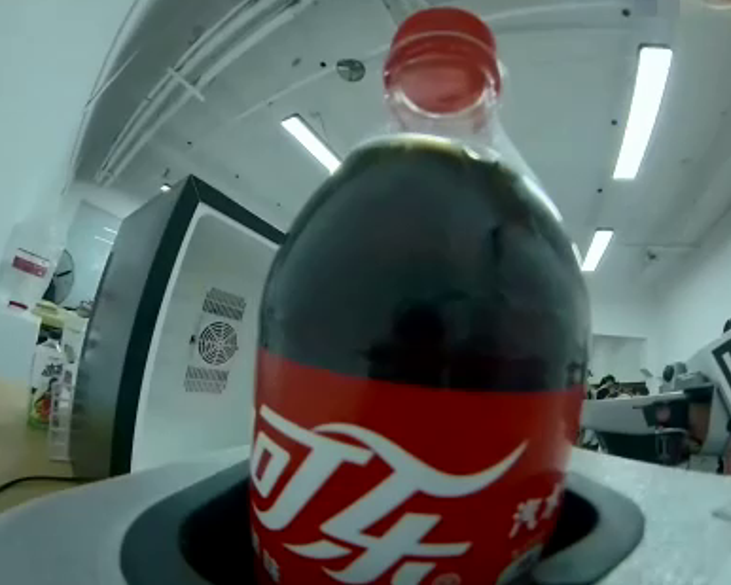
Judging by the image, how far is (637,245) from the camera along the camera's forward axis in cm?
323.0

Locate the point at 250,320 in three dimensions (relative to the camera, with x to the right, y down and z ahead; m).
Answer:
(-0.245, 0.059, 0.594)

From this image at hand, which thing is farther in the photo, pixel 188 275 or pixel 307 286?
pixel 188 275

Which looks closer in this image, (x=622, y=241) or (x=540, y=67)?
(x=540, y=67)

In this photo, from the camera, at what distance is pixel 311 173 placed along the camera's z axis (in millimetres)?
4035

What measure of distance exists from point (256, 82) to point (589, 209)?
13.937 feet

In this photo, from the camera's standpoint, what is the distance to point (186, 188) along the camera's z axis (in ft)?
0.920

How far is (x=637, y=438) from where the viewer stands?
0.579 ft

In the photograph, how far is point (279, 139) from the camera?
11.269ft

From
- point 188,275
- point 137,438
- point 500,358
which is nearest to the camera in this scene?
point 500,358

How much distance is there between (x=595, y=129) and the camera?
201.5 centimetres

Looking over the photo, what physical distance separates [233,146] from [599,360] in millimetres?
6835

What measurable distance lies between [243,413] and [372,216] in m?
0.646

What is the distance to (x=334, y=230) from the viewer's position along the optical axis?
0.216 ft

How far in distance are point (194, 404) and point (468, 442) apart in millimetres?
591

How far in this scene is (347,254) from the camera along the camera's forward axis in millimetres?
61

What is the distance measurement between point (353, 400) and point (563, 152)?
11.351 ft

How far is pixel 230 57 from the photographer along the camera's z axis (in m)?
1.629

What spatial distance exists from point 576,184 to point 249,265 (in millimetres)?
3684

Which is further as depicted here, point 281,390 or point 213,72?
point 213,72

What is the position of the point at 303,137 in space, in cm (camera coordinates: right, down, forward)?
(-57.5, -141.6, 243.9)

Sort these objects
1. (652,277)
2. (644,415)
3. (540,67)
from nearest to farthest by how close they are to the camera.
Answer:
(644,415), (540,67), (652,277)

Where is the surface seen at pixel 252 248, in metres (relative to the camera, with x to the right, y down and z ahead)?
(-0.158, -0.061, 0.389)
